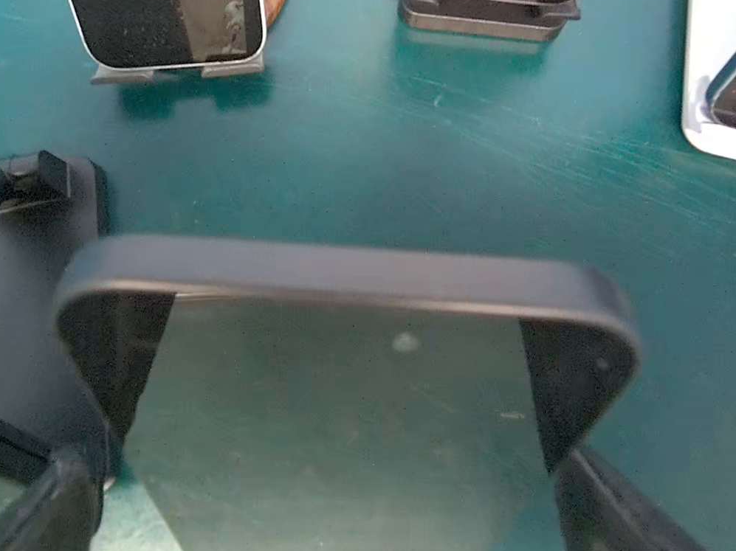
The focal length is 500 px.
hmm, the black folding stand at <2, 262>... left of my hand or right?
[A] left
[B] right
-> A
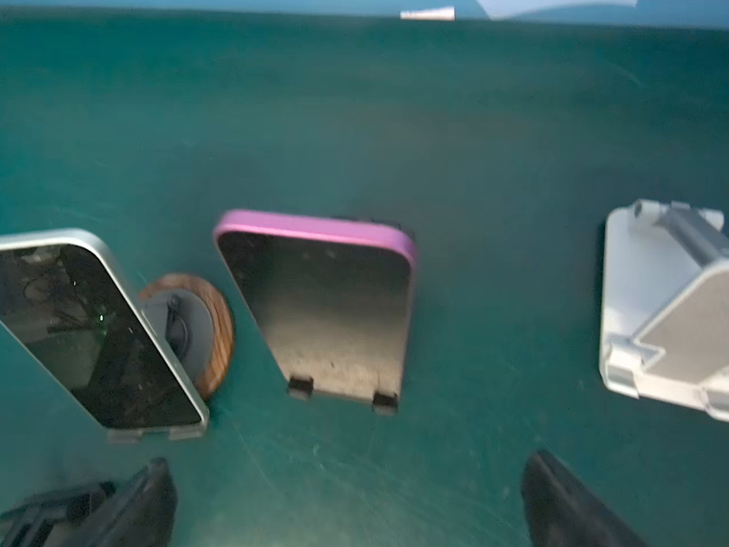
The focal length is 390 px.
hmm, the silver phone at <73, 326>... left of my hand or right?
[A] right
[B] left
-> B
